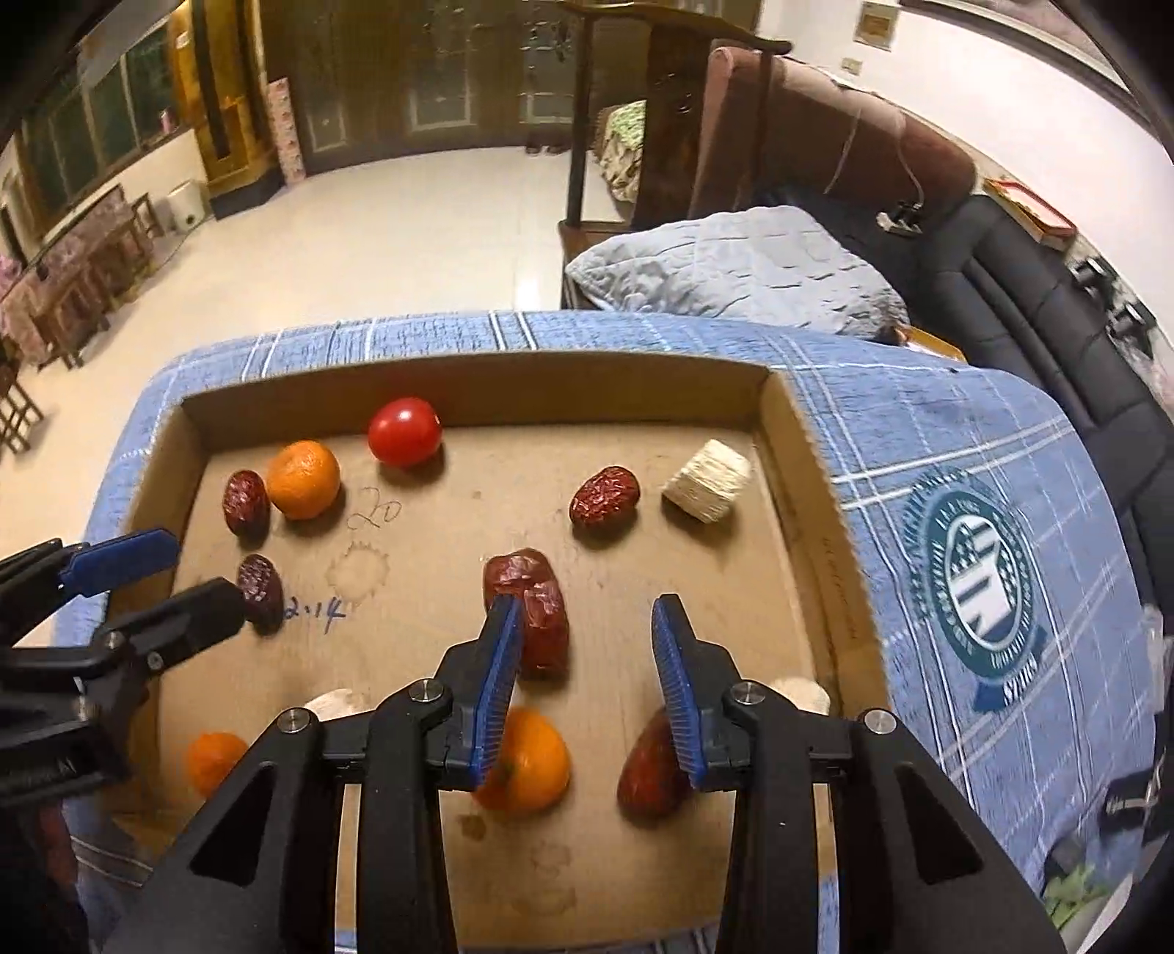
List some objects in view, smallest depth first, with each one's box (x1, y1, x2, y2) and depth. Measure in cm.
- orange fruit: [473, 707, 571, 814], 10.7 cm
- brown red date: [617, 709, 691, 822], 11.4 cm
- beige textured cube: [305, 688, 374, 721], 12.0 cm
- beige textured cube: [769, 677, 831, 716], 12.9 cm
- brown red date: [236, 554, 285, 635], 13.8 cm
- brown red date: [483, 548, 569, 679], 14.3 cm
- brown red date: [222, 470, 271, 540], 15.1 cm
- orange fruit: [266, 440, 340, 520], 15.1 cm
- beige textured cube: [662, 440, 751, 523], 16.3 cm
- brown red date: [569, 465, 641, 530], 16.5 cm
- red tomato: [368, 397, 442, 467], 16.6 cm
- shallow cardboard box: [108, 352, 886, 947], 19.4 cm
- light blue pillow: [566, 206, 908, 338], 62.2 cm

